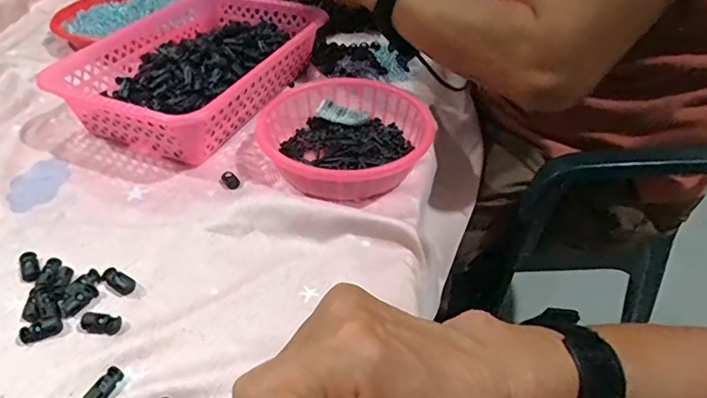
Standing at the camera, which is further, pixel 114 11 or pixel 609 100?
pixel 114 11

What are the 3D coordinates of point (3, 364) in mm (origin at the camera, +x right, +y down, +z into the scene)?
(-246, 116, 342)

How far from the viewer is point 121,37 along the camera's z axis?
58.4 cm

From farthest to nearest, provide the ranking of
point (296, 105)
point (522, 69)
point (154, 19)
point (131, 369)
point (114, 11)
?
point (114, 11) > point (154, 19) > point (296, 105) > point (522, 69) > point (131, 369)

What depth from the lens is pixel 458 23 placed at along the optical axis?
1.643 feet

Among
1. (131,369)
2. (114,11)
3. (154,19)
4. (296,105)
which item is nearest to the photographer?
(131,369)

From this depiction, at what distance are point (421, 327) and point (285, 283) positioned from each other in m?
0.20

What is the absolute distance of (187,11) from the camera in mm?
652

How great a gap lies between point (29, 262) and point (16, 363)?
90 mm

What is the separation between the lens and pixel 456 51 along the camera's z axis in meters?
0.52

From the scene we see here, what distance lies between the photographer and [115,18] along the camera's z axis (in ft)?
2.41

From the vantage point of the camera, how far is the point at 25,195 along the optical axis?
1.543 feet

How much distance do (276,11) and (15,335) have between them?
475 millimetres

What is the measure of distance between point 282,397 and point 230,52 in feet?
1.57

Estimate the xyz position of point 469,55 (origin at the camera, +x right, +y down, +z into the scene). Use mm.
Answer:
(116, -145, 515)

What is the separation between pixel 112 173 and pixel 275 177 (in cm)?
16.7

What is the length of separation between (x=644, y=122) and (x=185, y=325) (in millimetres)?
513

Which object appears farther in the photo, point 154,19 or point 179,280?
point 154,19

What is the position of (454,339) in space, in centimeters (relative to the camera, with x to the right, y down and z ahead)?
(4.5, 6.4, 23.4)

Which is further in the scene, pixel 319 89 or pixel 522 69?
pixel 319 89

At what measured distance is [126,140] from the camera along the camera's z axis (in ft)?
1.71

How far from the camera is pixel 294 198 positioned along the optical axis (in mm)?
447

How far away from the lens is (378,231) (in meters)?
0.43
